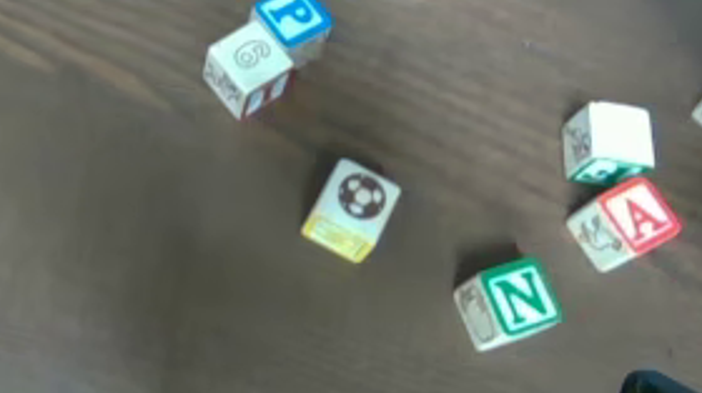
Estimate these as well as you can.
### Point (658, 116) vs point (417, 276): is the first one nearer the camera? (yes/no)
No

### Point (68, 196) vs point (663, 173): is the first one nearer the camera? (yes/no)
Yes

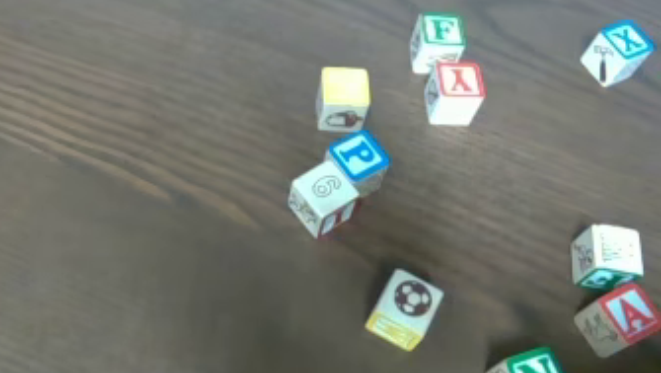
### Point (401, 46) vs point (109, 127): is the first one nearer the camera? (yes/no)
No

### Point (223, 20) vs point (212, 354): is the first one nearer the camera? (yes/no)
No

